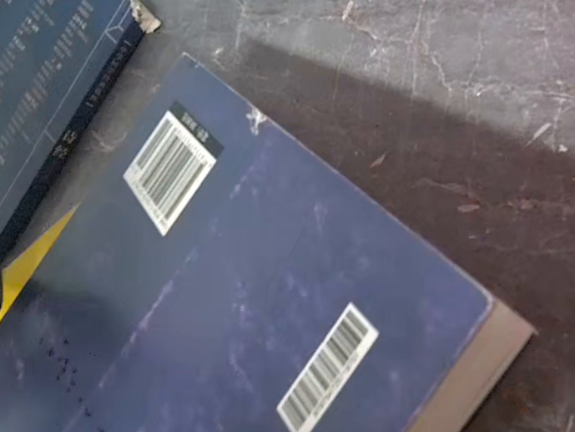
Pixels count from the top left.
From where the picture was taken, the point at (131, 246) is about 167 millimetres away.
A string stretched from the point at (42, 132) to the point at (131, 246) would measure 124 millimetres.
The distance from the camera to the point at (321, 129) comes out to 194 millimetres.
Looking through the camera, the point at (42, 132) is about 266 millimetres away.
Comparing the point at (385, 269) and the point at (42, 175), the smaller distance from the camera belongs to the point at (385, 269).
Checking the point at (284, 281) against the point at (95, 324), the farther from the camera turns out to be the point at (95, 324).
